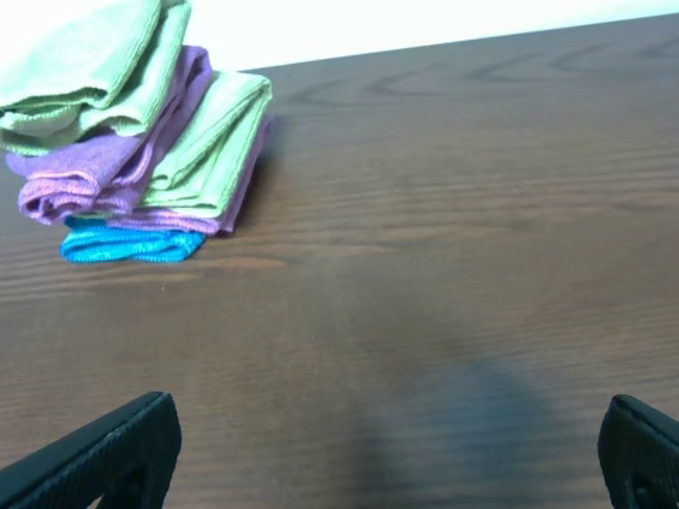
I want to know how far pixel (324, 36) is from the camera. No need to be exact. 571 mm
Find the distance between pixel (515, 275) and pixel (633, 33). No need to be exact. 436 mm
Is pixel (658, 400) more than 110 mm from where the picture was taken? yes
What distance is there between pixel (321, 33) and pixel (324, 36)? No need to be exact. 5 mm
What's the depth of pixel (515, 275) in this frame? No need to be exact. 286 mm
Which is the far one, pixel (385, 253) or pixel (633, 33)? pixel (633, 33)
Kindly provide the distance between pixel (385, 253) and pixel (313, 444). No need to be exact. 137 mm
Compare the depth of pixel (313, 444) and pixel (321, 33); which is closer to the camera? pixel (313, 444)
